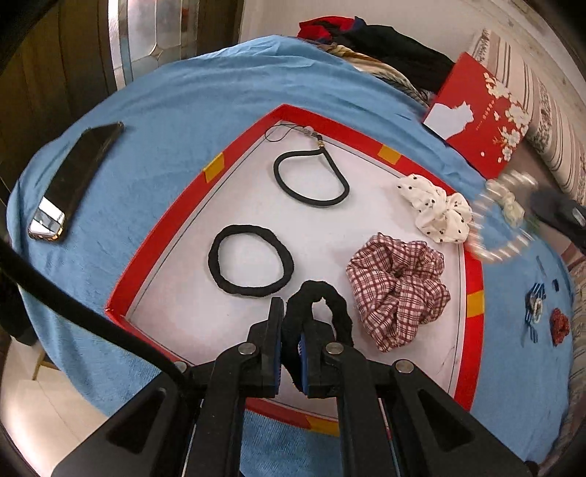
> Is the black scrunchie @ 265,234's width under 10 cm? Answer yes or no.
yes
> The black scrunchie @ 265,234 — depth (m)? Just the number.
0.155
